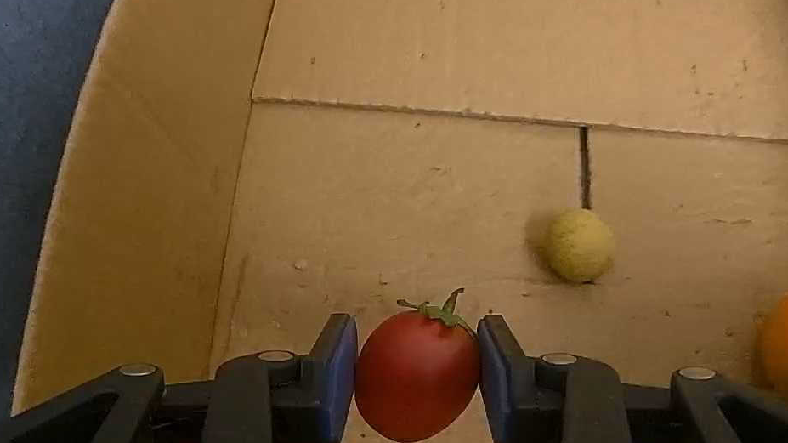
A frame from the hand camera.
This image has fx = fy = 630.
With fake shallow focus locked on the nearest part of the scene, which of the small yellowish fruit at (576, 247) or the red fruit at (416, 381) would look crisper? The red fruit.
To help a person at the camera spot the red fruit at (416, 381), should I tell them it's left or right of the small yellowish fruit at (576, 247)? Left.
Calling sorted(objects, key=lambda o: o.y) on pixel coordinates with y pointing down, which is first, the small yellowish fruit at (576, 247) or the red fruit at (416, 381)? The small yellowish fruit.
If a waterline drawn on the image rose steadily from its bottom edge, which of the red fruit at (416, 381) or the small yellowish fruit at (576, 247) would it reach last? The small yellowish fruit.
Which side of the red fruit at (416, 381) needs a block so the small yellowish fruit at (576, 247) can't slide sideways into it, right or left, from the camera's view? Right.
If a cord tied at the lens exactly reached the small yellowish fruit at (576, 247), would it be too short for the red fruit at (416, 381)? No.
